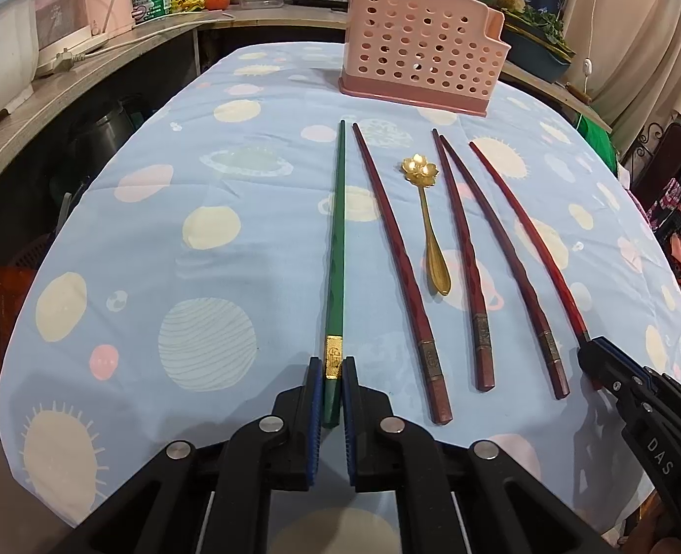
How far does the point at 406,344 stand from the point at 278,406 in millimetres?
71

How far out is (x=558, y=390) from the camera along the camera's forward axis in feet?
0.414

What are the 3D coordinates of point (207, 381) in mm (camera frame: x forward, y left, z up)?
(116, 57, -45)

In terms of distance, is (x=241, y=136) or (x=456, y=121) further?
(x=456, y=121)

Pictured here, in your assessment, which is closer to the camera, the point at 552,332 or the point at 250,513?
the point at 250,513

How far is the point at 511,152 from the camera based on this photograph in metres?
0.262

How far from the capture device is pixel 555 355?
13.6 centimetres

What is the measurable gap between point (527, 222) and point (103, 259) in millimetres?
294

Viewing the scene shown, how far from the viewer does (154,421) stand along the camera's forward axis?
0.102 meters

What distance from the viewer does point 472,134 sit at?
0.883ft

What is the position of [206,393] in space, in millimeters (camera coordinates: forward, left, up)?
(113, 57, -49)

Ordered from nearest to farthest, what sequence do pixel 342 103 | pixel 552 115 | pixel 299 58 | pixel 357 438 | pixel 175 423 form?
pixel 357 438
pixel 175 423
pixel 342 103
pixel 299 58
pixel 552 115

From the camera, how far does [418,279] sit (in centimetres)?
15.9

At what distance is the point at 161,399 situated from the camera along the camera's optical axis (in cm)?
10.8

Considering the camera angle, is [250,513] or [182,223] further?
[182,223]

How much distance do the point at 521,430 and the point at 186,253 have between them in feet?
0.651

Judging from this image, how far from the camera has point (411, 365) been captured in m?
0.132

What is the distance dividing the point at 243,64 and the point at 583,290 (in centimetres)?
47.4

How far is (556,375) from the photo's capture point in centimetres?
13.0

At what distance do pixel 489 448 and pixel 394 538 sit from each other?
0.227 feet

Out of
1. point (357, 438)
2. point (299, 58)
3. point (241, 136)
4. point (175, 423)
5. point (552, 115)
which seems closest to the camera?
point (357, 438)

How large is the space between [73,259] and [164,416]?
0.411ft

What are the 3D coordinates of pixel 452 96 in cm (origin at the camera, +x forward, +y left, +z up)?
(28.9, -13.0, 20.9)
